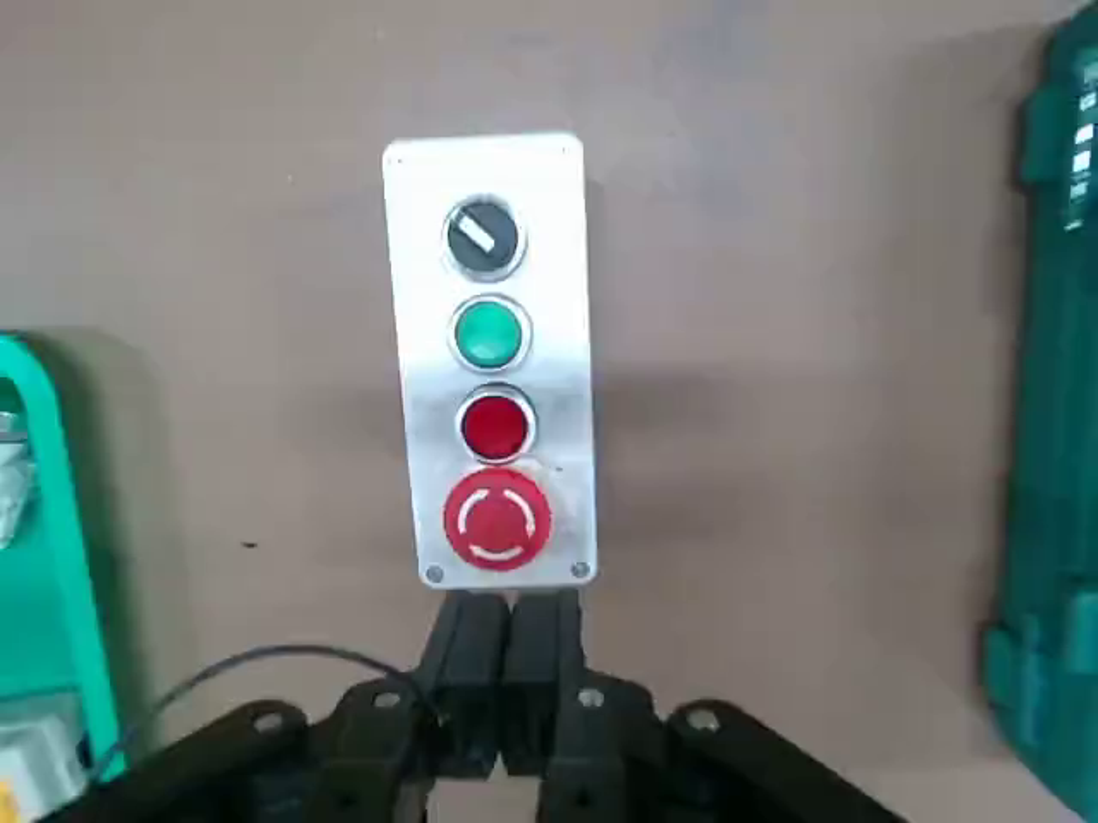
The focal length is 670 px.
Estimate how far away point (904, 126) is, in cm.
28.9
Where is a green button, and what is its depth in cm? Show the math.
Pixel: (489, 330)
Endpoints: (455, 334), (522, 334)
Apparent size = 522 - 455 = 67 px
Real size ≈ 2.4 cm
Depth = focal length · real size / apparent size = 670 · 2.4 / 67 = 24.0 cm
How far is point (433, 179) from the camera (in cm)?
23.2
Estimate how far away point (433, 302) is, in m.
0.239
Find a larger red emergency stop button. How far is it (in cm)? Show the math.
Pixel: (498, 515)
Endpoints: (445, 519), (551, 519)
Apparent size = 551 - 445 = 106 px
Real size ≈ 3.8 cm
Depth = focal length · real size / apparent size = 670 · 3.8 / 106 = 24.0 cm
